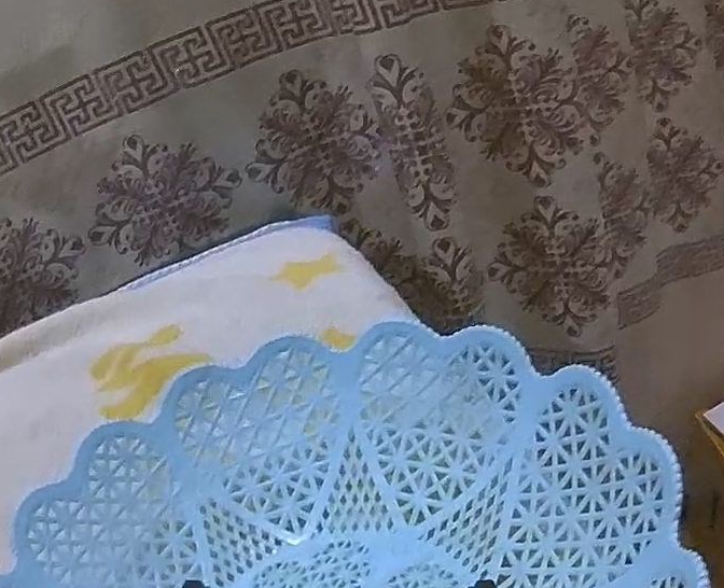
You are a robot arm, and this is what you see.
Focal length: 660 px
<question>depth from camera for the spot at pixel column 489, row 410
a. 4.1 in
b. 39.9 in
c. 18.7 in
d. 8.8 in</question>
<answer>d</answer>
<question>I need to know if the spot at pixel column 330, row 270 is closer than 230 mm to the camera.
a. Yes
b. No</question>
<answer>b</answer>
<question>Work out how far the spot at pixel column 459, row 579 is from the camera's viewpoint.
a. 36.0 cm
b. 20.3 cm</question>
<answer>b</answer>
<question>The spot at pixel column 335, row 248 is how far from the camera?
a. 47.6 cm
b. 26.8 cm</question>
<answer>a</answer>
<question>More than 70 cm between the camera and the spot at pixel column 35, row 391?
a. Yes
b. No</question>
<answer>b</answer>
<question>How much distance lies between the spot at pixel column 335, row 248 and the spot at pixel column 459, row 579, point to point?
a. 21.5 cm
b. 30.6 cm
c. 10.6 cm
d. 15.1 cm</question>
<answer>b</answer>
